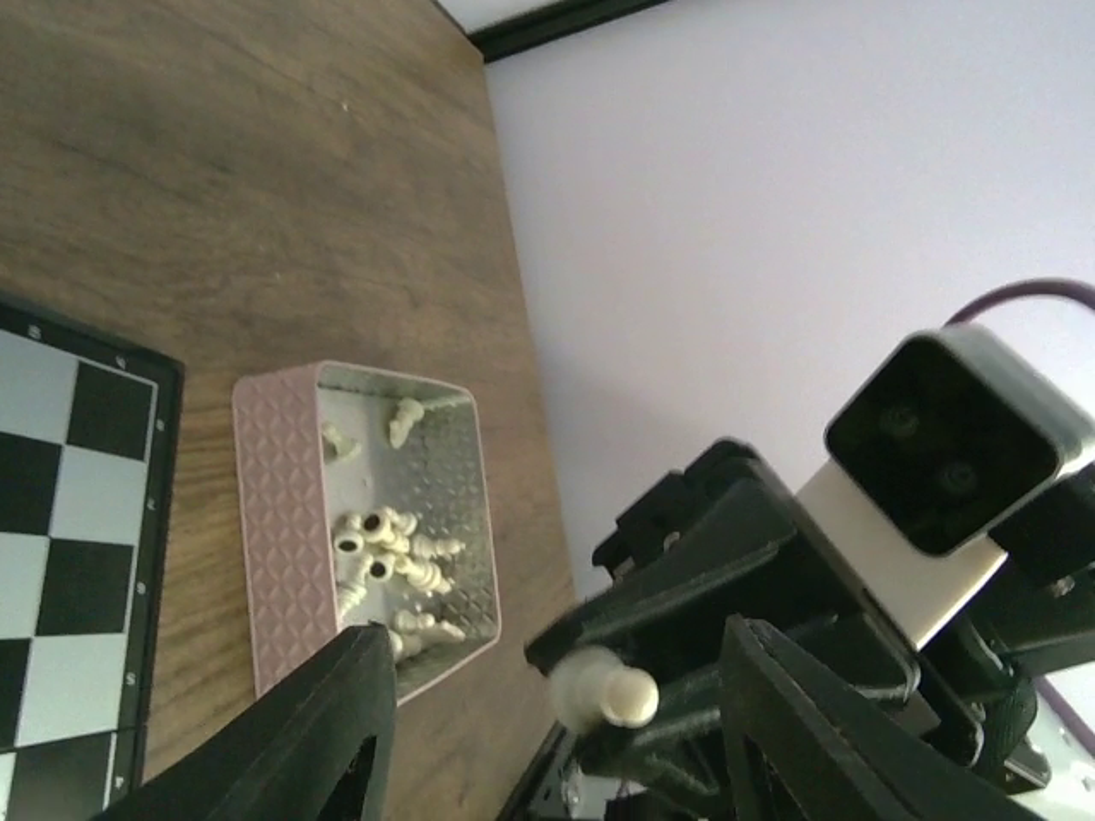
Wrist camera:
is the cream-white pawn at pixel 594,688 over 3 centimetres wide No.
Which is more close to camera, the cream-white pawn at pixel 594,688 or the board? The cream-white pawn.
